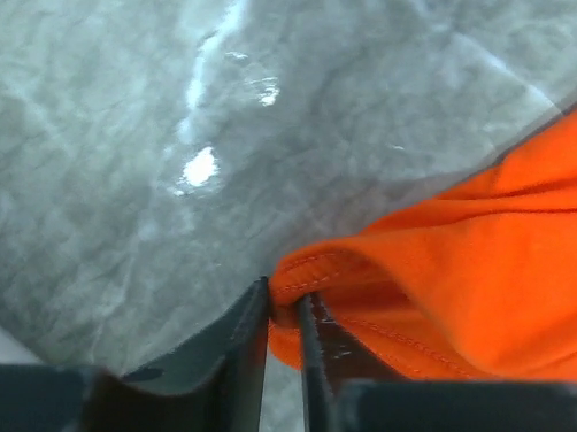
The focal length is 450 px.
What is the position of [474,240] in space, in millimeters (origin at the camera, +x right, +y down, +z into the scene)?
(56, 8, 134)

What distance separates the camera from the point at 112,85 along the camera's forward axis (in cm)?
13.6

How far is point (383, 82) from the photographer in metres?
0.13

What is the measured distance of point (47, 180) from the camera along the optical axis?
147mm

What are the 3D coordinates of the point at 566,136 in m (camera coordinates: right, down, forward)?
(0.080, -0.023, 0.128)

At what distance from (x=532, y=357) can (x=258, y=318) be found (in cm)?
9.6

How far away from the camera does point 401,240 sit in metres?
0.13

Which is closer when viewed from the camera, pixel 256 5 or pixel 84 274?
pixel 256 5

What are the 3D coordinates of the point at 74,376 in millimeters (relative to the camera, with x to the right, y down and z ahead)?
(-16, 12, 33)

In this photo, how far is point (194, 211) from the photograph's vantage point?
0.482 feet

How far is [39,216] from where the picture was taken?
151mm

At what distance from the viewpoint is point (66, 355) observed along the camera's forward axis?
169 mm

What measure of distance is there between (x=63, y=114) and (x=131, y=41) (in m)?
0.03

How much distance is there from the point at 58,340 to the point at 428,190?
5.63 inches

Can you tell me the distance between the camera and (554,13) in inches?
4.81

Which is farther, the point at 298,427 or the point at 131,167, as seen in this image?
the point at 298,427

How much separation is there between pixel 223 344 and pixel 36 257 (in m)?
0.10

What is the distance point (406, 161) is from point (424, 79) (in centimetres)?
2.4

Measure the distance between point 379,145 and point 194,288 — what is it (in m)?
0.08

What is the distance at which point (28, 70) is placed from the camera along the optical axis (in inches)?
5.34

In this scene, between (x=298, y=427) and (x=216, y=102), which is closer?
(x=216, y=102)
